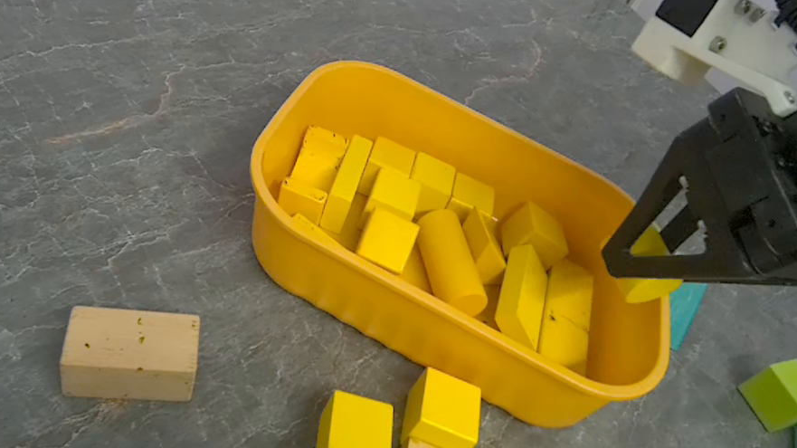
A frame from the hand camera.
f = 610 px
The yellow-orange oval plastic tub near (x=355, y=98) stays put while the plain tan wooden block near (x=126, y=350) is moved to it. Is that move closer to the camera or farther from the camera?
farther

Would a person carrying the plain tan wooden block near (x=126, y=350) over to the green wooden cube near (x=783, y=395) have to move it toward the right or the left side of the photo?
right

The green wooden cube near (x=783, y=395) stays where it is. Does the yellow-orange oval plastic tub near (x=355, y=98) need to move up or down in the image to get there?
down

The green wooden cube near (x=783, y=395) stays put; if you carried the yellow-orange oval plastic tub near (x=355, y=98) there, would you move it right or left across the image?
right

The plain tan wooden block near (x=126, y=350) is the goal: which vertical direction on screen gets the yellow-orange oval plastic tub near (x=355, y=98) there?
down

